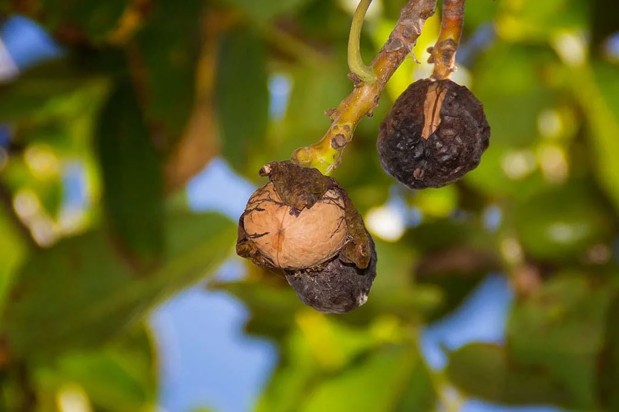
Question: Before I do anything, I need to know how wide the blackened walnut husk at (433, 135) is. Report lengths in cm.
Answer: about 3.8cm

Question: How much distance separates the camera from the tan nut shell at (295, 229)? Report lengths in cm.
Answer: about 36.7cm

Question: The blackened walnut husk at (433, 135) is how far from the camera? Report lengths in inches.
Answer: about 16.0in

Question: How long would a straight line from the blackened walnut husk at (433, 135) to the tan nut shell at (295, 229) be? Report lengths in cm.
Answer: about 6.8cm

